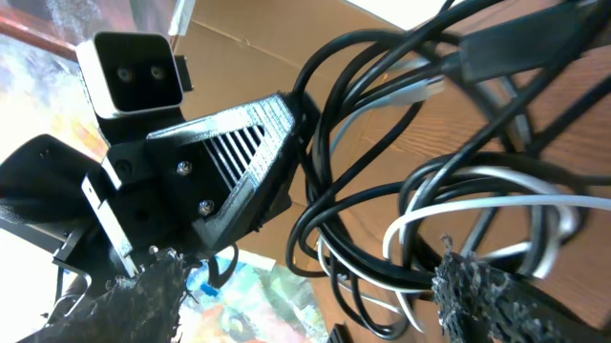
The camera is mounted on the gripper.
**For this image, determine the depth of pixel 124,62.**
About 16.1 cm.

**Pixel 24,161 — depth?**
About 18.6 cm.

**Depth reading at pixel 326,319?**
About 73.3 cm.

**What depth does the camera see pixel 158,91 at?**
About 17.5 cm.

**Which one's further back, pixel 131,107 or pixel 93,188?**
Pixel 131,107.

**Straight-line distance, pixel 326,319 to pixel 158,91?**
About 70.2 cm.

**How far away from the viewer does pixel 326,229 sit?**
About 15.9 cm.

